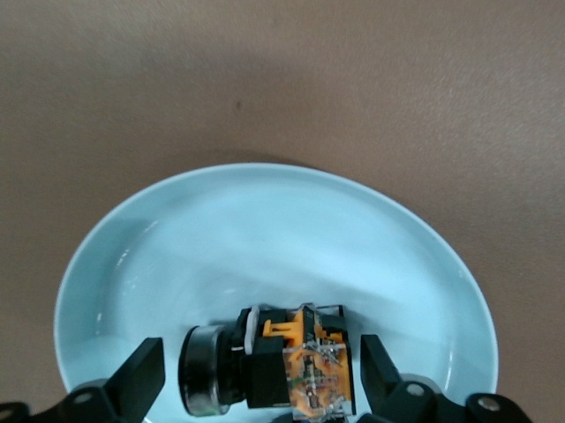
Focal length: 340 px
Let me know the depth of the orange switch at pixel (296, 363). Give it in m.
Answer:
0.128 metres
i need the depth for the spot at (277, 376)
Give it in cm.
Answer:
12.9 centimetres
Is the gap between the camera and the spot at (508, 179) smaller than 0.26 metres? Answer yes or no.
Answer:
yes
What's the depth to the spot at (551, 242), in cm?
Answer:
13.3 centimetres
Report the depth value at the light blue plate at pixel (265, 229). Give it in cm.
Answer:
14.1 centimetres
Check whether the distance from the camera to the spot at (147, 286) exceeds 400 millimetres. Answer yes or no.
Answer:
no
